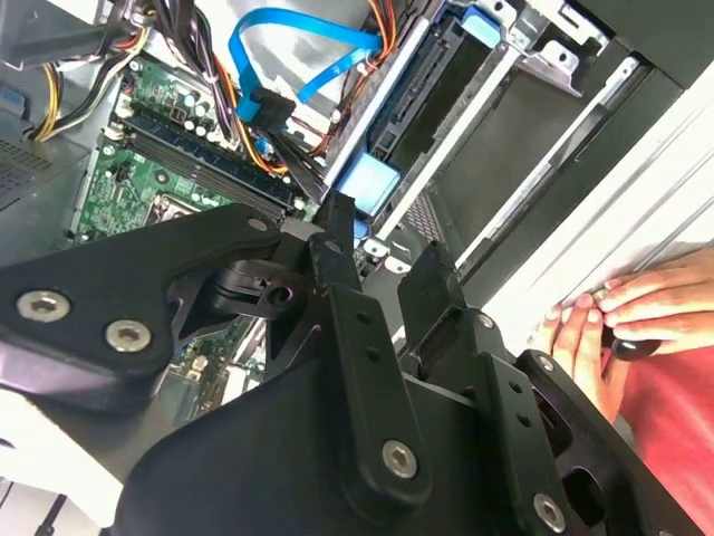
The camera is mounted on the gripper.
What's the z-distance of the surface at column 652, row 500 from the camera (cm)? 8.7 centimeters.
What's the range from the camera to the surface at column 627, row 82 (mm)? 183 millimeters.
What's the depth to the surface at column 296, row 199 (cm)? 35.4 centimeters.
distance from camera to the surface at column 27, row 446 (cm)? 6.6 centimeters.
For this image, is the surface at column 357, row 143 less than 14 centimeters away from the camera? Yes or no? No.
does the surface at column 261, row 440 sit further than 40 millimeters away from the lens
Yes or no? Yes.
